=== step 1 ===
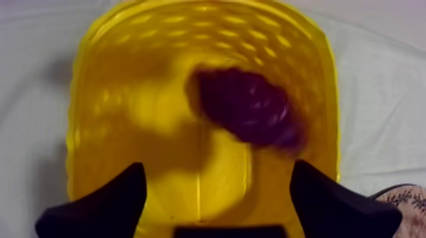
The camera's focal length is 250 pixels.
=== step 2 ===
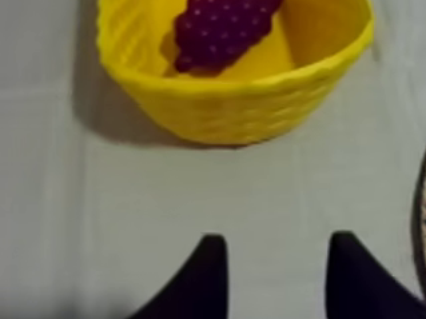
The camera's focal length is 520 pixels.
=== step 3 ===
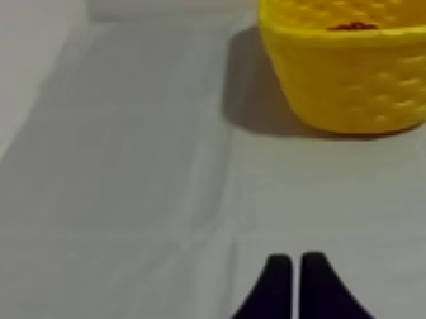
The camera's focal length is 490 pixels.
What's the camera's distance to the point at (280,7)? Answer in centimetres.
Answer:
54.1 centimeters
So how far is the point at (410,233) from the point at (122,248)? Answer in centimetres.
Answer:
22.2 centimeters
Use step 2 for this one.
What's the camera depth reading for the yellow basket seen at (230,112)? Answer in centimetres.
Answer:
35.2 centimeters
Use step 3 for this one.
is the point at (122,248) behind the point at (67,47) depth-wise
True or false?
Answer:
false
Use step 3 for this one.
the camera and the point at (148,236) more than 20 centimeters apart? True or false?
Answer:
true
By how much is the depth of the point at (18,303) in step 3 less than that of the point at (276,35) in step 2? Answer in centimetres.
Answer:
11.5 centimeters
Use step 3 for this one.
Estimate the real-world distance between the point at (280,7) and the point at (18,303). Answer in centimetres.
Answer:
41.2 centimeters
